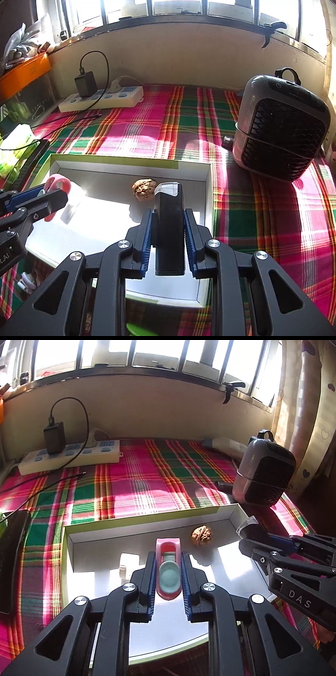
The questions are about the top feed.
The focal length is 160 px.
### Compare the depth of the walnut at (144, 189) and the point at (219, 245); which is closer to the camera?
the point at (219, 245)

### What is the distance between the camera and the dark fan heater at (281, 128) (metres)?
~0.136 m

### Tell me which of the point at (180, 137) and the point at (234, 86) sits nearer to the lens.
the point at (180, 137)

